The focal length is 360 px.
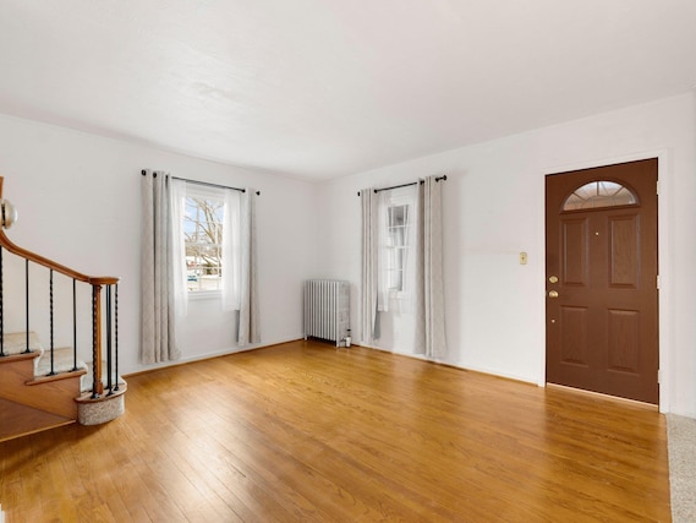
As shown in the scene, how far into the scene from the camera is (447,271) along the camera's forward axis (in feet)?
14.4

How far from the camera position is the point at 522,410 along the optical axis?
119 inches

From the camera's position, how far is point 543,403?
3.18 meters

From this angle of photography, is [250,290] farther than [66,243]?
Yes

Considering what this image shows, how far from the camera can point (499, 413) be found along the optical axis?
2996 millimetres

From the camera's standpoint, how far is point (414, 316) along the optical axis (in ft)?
15.6

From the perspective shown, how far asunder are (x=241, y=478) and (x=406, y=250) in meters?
3.40

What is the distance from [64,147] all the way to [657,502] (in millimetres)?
5535

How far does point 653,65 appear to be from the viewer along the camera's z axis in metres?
2.44

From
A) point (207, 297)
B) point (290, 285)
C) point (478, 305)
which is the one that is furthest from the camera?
point (290, 285)

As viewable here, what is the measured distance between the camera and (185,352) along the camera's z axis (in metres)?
4.66

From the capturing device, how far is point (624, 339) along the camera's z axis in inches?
124

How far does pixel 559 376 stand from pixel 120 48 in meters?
4.55

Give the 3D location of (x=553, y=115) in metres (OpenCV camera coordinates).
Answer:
(1.96, -1.38, 3.28)

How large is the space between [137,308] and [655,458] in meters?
4.93

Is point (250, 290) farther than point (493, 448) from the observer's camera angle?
Yes

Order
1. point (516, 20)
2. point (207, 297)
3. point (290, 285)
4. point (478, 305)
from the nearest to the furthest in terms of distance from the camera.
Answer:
point (516, 20) < point (478, 305) < point (207, 297) < point (290, 285)

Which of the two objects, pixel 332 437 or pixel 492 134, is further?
pixel 492 134

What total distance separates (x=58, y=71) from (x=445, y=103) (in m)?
2.96

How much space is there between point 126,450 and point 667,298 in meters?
4.38

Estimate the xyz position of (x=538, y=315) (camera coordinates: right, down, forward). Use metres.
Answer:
(1.99, 0.56, 3.61)

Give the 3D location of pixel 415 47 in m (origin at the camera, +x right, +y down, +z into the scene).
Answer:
(0.44, -1.38, 2.27)

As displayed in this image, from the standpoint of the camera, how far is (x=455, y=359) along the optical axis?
4.29 m
